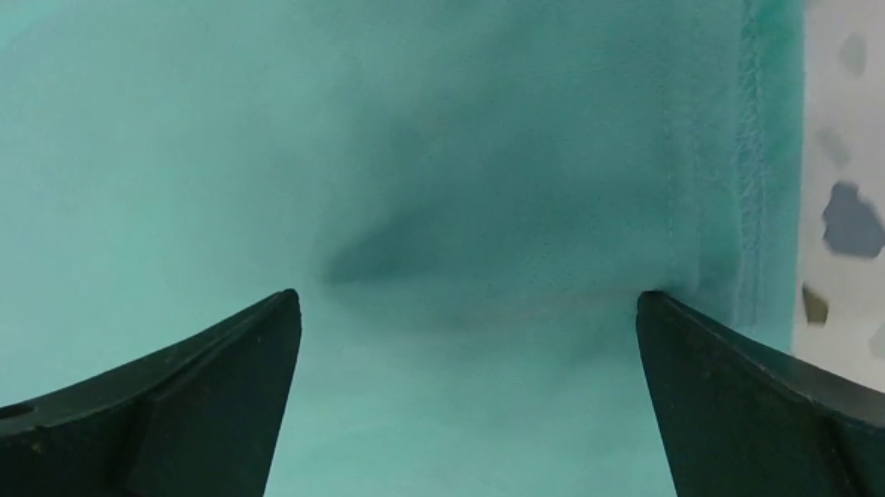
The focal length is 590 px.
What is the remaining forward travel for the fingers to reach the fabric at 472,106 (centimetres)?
The fabric at 472,106 is 2.6 centimetres ahead.

